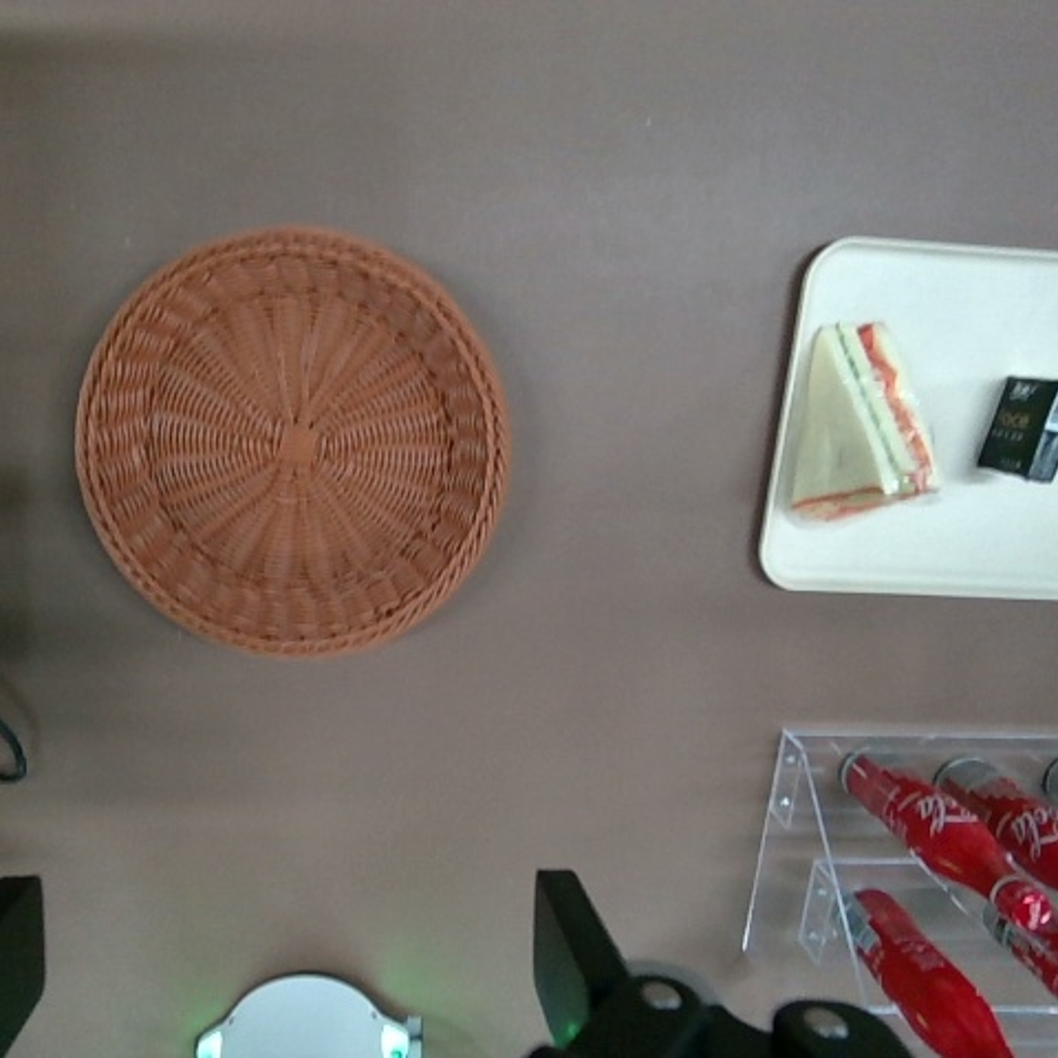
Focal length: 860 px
The distance from the camera to the basket is 61.5 cm.
The distance from the camera to the sandwich is 58.1 cm.
The distance from the camera to the tray is 68.5 cm.
The estimated width of the basket is 29.2 cm.
